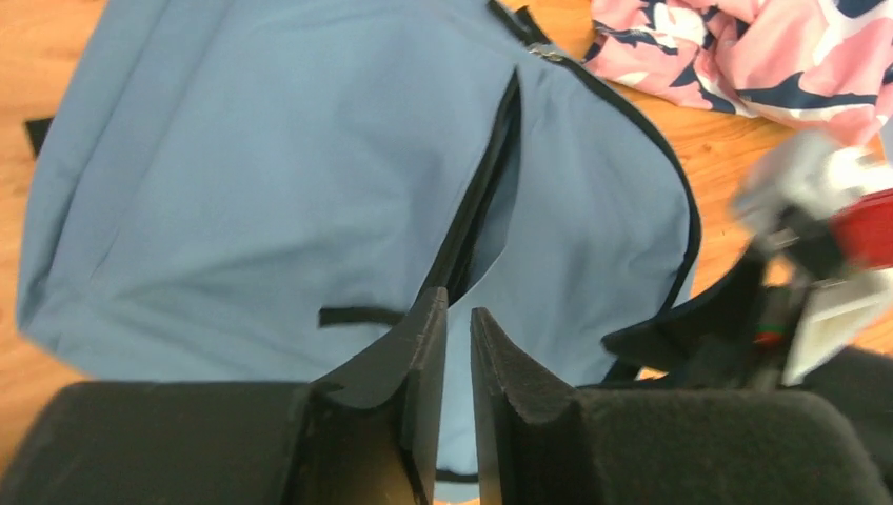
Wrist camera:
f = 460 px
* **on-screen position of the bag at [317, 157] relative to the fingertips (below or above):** above
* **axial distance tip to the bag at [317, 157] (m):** 0.10
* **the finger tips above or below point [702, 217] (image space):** below
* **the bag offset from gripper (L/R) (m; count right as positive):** -0.07
